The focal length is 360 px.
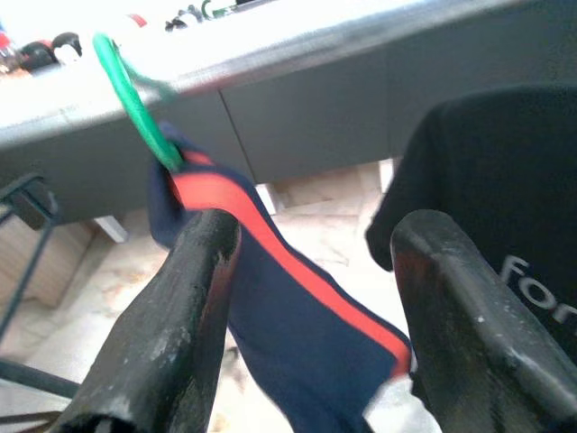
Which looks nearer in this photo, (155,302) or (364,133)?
(155,302)

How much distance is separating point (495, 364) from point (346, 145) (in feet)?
2.919

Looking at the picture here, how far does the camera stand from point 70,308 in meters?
1.140

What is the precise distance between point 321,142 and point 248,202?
2.611 ft

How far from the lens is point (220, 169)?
0.442 ft

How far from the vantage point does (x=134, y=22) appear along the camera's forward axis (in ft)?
3.368

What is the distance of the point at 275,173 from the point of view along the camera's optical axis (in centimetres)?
98.3

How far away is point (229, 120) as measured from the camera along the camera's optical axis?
87.3 cm

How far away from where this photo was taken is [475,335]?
60 mm

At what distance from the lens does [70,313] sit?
3.689ft

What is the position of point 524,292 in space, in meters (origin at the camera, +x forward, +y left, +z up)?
(0.314, -0.210, -0.064)

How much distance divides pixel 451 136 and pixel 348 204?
2.973ft

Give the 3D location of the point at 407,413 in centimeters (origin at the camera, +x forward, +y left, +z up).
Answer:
(73.5, -25.1, -39.8)

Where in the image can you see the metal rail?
(270, 54)

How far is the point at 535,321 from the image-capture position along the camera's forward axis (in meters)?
0.060

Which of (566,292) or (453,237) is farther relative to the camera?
(566,292)

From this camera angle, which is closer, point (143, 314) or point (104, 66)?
point (143, 314)
